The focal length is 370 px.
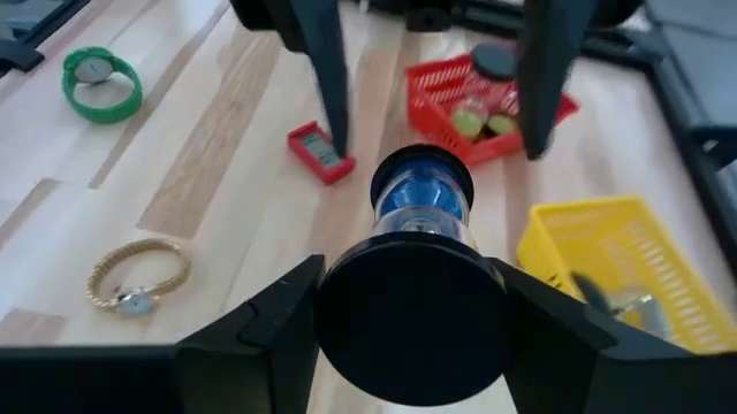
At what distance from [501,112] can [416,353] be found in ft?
1.138

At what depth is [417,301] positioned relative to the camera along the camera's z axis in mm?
81

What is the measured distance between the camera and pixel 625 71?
21.23 inches

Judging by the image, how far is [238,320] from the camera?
67 mm

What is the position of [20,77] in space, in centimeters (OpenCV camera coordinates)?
(-33.1, -12.6, 35.4)

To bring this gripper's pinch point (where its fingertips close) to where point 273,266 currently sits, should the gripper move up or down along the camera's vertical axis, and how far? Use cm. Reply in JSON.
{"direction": "down", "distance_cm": 2.6}

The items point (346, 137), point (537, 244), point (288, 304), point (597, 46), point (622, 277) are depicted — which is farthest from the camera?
point (597, 46)

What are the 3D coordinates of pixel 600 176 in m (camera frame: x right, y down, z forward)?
(0.256, -0.037, 0.411)

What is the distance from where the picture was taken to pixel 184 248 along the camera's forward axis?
29.0 centimetres

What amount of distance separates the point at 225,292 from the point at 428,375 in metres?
0.227

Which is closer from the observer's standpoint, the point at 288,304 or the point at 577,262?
the point at 288,304

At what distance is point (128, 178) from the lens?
0.315m

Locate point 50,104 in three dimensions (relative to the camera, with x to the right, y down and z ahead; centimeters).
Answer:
(-29.5, -9.8, 34.4)

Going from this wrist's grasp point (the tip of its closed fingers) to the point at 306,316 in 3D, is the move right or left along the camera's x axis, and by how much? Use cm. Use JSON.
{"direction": "left", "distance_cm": 2.4}

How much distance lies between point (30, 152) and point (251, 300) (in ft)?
1.178

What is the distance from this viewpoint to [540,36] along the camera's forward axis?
13.2cm

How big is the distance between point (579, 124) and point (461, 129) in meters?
0.189

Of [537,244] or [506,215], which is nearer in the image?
[537,244]

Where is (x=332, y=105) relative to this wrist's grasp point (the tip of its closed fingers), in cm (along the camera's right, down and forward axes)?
(-2.3, -5.5, 2.3)

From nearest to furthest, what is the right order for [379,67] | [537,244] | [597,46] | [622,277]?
[537,244], [622,277], [379,67], [597,46]

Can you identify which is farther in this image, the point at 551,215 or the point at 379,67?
the point at 379,67

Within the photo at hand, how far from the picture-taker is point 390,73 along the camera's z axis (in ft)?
1.474

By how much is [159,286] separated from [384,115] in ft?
0.884

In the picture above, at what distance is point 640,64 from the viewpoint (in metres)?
0.537

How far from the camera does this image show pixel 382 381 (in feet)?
0.286

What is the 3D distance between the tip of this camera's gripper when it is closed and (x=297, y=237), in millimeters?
213

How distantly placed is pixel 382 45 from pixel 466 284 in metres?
0.458
